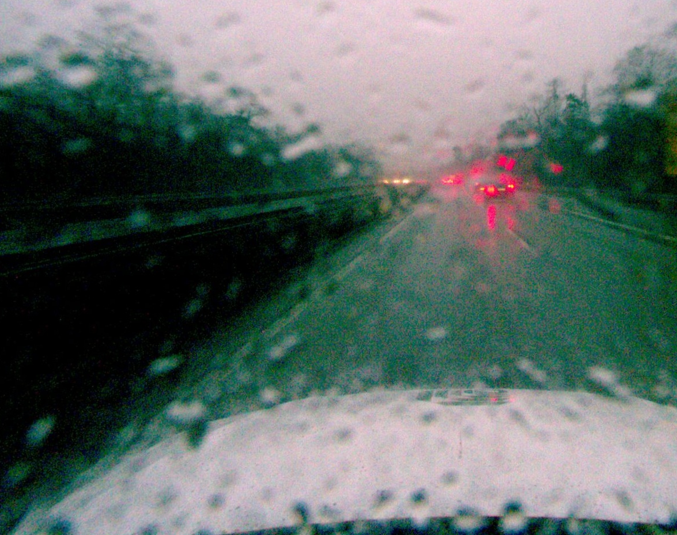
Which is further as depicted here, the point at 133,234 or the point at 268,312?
the point at 133,234

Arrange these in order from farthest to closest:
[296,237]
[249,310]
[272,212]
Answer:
1. [272,212]
2. [296,237]
3. [249,310]

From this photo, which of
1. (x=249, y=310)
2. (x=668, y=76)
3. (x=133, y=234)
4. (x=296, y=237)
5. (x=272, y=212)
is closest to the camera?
(x=249, y=310)

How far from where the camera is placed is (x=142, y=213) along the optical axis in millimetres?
7637

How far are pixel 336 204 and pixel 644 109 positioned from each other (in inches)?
619

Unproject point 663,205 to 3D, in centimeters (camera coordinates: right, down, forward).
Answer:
(1527, -268, 2405)

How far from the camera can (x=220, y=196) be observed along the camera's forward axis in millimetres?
9750

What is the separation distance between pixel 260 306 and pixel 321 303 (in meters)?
0.74

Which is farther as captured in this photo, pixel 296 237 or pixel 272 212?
pixel 272 212

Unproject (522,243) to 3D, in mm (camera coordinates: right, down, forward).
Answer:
(4264, -495, 12580)

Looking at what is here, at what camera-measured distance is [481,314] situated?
654 cm

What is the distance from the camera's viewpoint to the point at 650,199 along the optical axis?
24.1 meters

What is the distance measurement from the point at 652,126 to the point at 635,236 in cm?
530

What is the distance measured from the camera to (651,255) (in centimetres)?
2453

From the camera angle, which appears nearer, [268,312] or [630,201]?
[268,312]

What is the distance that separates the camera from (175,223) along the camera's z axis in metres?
9.06

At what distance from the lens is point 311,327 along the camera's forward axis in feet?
20.0

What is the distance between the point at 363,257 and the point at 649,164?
63.8ft

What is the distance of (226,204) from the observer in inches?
411

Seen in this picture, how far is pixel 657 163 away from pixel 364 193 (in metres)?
14.0

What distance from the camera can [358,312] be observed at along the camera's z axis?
6859 mm

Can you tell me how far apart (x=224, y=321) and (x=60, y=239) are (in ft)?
6.00

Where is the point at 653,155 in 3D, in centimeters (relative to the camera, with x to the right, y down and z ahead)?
(1480, -501, 2379)
